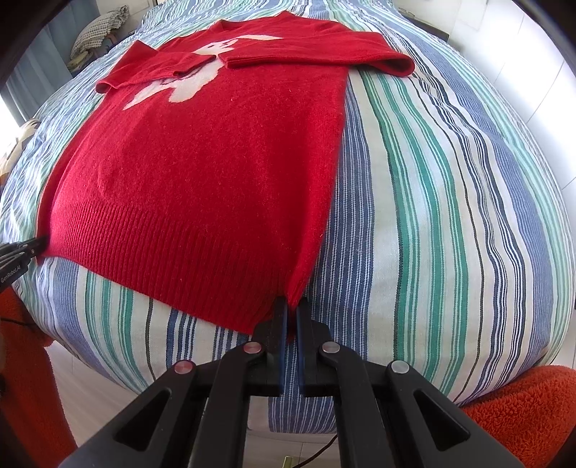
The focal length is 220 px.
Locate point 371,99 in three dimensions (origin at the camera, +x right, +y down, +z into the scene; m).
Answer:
(0.072, -0.130, 0.157)

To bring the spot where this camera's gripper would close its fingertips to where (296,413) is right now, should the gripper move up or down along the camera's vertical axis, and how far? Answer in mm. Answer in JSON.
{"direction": "down", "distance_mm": 54}

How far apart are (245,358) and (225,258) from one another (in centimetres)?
5.4

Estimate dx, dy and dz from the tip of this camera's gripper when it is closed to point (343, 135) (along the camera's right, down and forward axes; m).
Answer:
(0.035, -0.113, 0.007)

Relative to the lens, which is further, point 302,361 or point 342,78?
point 342,78

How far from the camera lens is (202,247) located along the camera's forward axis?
0.356ft

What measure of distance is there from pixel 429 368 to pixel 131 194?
20.4 cm

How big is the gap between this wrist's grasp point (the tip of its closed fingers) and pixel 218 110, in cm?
14.6

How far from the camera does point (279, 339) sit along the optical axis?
81 mm

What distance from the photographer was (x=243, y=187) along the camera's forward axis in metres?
0.116

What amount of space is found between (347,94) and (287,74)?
57 mm

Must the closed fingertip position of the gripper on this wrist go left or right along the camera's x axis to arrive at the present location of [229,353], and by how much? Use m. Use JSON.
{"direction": "left", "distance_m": 0.023}

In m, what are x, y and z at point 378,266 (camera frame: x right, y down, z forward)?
(0.046, 0.011, 0.108)

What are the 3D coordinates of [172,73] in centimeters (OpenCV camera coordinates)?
(-13.7, -19.8, 17.0)

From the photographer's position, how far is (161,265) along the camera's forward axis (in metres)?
0.107

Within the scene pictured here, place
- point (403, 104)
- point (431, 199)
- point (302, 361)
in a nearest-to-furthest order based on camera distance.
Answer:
point (302, 361)
point (431, 199)
point (403, 104)

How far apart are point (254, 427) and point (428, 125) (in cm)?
26.5

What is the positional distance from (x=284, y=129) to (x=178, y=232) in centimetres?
8.9

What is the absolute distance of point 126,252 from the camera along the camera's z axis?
4.12 inches

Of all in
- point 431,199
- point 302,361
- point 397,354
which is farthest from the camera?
point 431,199

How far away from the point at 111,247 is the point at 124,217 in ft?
0.069

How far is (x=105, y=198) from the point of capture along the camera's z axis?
4.36 inches

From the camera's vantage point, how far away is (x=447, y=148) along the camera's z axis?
136 millimetres

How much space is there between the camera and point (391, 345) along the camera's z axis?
9.5cm

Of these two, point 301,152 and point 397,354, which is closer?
point 397,354

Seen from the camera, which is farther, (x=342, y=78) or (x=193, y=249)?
(x=342, y=78)

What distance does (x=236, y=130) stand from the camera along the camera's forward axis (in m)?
0.126
